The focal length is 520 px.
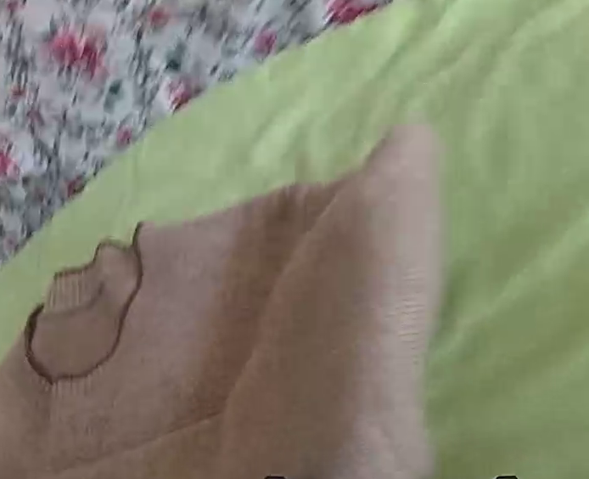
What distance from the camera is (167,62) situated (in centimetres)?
36.6

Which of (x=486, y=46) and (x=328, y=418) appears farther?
(x=486, y=46)

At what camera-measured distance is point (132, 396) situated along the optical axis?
229 millimetres

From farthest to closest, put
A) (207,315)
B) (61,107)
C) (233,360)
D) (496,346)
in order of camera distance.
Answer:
(61,107) > (207,315) > (233,360) > (496,346)

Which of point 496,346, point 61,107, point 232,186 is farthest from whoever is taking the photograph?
point 61,107

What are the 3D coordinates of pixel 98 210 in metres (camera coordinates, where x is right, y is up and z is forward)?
(-0.152, 0.028, 0.383)

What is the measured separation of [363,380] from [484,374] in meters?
0.038

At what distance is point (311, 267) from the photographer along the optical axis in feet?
0.549

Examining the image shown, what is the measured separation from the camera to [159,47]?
0.357 metres

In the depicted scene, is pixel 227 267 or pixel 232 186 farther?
pixel 232 186

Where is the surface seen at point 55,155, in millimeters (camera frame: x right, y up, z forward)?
(-213, 83, 427)

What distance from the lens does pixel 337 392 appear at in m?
0.131

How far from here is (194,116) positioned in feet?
1.187

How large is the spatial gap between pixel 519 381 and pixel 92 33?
36.4cm

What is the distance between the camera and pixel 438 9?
0.273 meters

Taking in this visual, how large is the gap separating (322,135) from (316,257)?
0.371 feet

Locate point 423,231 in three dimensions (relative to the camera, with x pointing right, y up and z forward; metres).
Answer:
(0.038, 0.003, 0.154)

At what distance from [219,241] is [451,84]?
0.422 ft

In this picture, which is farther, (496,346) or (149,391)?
(149,391)

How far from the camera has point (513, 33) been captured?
219mm

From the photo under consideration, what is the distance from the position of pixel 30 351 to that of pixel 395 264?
27.1 cm

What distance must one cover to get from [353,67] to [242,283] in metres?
0.144

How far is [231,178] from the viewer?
29.1 centimetres
